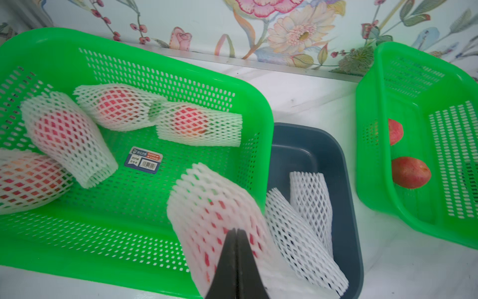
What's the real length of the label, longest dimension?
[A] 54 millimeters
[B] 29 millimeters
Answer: [A] 54 millimeters
